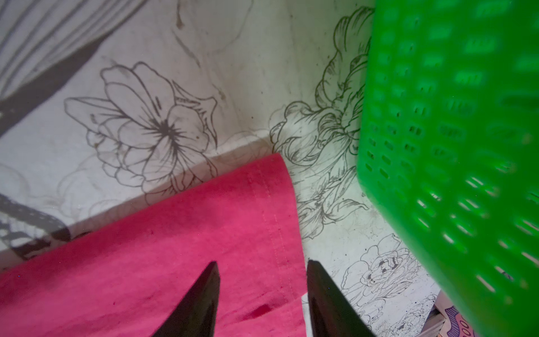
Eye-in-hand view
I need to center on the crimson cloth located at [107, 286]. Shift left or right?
I'd say left.

